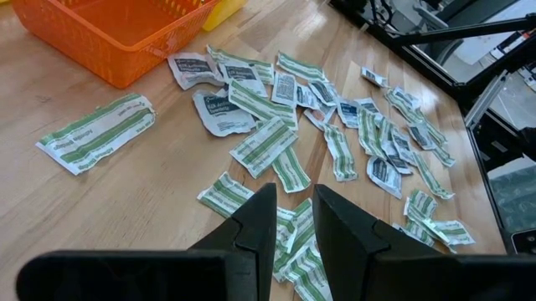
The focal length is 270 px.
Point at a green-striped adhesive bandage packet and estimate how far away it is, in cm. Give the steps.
Pixel: (86, 141)
Opposite edges: (54, 159), (152, 108)
Apparent size = √((152 - 54)² + (159 - 108)²) = 110 px
Real size ≈ 8.1 cm
Depth = focal length × real size / apparent size = 270 × 8.1 / 110 = 19.9 cm
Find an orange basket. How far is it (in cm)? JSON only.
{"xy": [129, 49], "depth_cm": 18.8}
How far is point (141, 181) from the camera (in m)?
0.20
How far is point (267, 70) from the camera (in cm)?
35.1
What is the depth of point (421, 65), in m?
0.68
